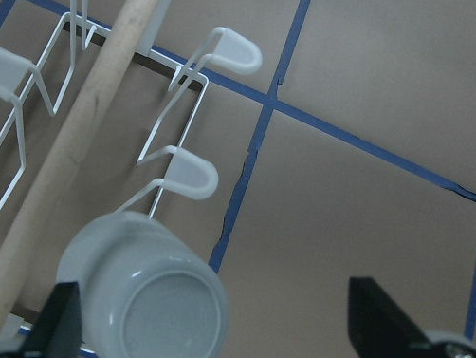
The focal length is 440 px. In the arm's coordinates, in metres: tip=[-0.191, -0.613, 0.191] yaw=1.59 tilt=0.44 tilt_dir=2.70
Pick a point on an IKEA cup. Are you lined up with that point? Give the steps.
IKEA cup: pixel (154, 301)
Going straight down, the gripper lands at: (197, 287)
Offset right in the image ≈ -0.018 m
Offset up in the image ≈ -0.005 m
Image right, in the arm's axes = (cos(yaw), sin(yaw)) = (cos(1.59), sin(1.59)) = (-0.019, 1.000)
Image up, in the arm's axes = (-sin(yaw), cos(yaw)) = (-1.000, -0.019)
Move = offset right × image right + offset up × image up = -0.018 × (-0.019, 1.000) + (-0.005) × (-1.000, -0.019) = (0.005, -0.018) m
Target = tip + move = (-0.191, -0.613) + (0.005, -0.018) = (-0.186, -0.631) m
Length of the move = √(0.005² + (-0.018)²) = 0.019 m
Lined up (within 0.02 m)? 0.019 < 0.02, so yes
